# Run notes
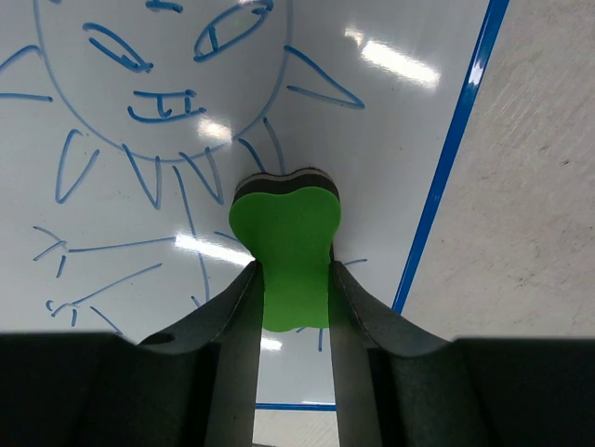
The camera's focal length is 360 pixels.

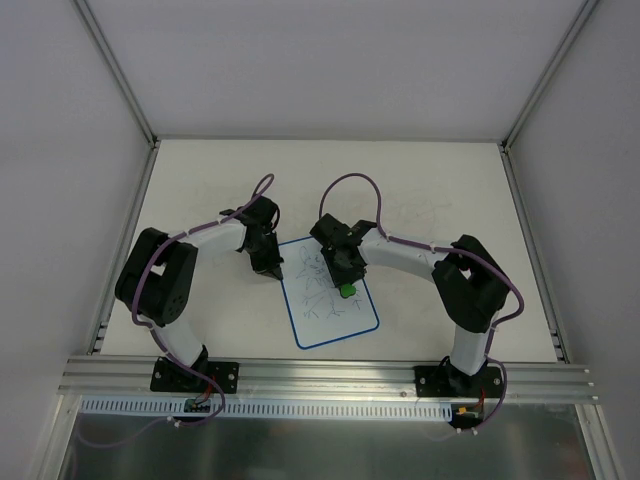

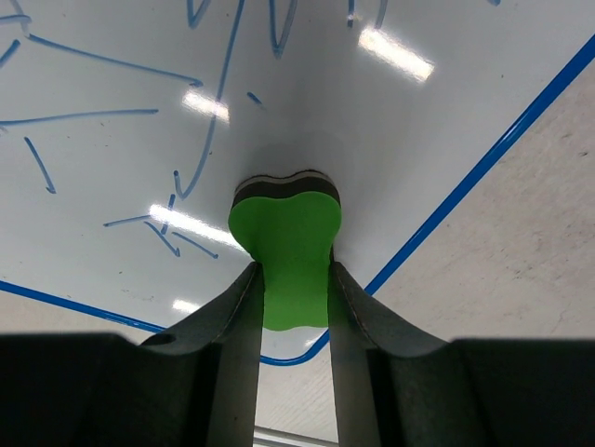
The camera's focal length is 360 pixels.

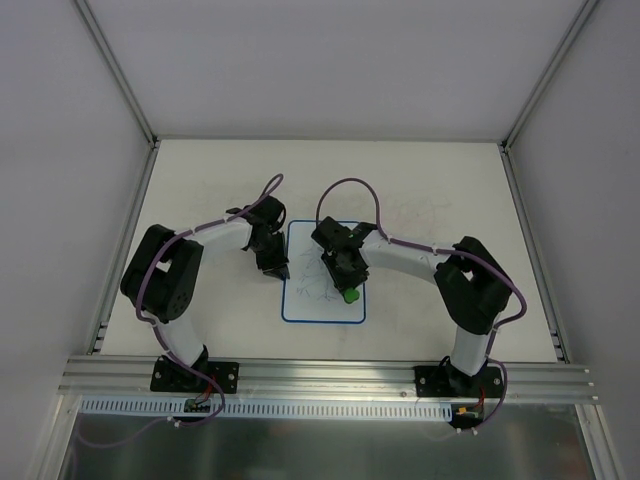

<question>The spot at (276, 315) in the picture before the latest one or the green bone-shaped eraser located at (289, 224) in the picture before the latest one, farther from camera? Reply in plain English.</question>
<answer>The spot at (276, 315) in the picture before the latest one, by depth.</answer>
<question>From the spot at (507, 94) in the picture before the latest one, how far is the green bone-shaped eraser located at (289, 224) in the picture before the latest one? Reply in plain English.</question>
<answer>Around 0.086 metres.</answer>
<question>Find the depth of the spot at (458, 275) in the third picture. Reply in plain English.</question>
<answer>I'd estimate 0.174 metres.</answer>
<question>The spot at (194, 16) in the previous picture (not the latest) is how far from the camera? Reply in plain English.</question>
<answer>Roughly 0.106 metres.</answer>
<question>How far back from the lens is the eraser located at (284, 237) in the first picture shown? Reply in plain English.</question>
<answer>0.134 metres, roughly.</answer>
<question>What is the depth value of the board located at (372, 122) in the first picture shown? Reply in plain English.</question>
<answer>Roughly 0.130 metres from the viewpoint.</answer>
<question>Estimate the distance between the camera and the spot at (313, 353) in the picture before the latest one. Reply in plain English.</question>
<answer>Estimated at 0.211 metres.</answer>
